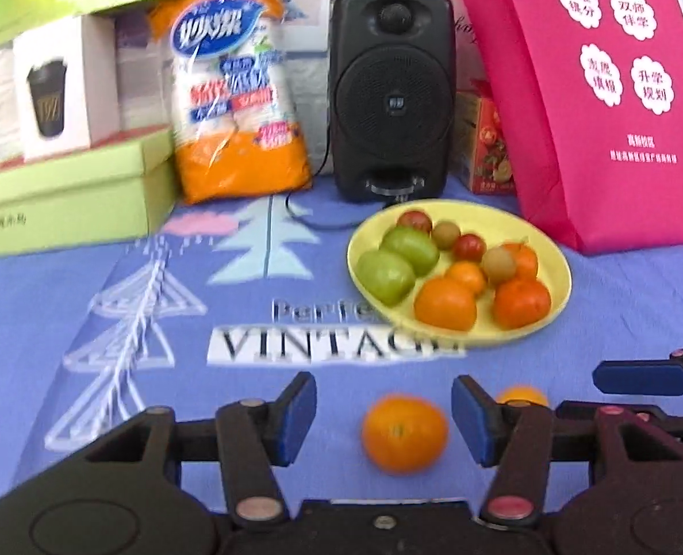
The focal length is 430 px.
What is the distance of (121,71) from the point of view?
1.460 ft

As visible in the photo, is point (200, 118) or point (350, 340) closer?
point (350, 340)

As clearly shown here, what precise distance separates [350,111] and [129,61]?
0.986ft

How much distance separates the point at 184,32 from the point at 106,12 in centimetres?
10.4

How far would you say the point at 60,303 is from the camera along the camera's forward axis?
1.002 feet

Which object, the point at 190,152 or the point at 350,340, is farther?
the point at 190,152

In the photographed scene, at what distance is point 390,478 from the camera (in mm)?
198

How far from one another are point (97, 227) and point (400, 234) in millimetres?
297

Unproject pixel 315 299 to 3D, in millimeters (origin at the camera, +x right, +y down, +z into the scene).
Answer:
(-19, 16, 322)

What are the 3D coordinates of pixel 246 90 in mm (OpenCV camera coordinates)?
(-104, -197, 417)

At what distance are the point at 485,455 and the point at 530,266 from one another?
23.7cm

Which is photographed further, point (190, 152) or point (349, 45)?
point (190, 152)

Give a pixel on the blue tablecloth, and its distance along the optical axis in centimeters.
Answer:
[22,314], 29.2 centimeters

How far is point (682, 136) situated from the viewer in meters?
0.374

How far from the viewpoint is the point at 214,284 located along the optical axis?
337 mm

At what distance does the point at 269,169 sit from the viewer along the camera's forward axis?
447 mm

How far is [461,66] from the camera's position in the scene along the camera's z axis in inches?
18.92

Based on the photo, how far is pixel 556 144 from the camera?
32.7 cm
